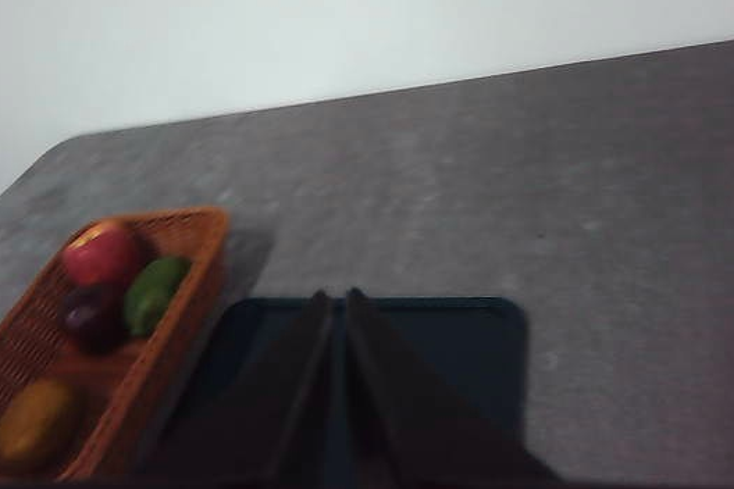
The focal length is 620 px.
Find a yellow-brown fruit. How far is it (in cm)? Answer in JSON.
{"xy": [39, 420], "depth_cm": 48.1}
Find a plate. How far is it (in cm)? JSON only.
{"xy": [451, 342], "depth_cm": 47.0}
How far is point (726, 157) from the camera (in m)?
0.537
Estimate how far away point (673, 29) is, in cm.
68.4
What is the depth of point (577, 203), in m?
0.549
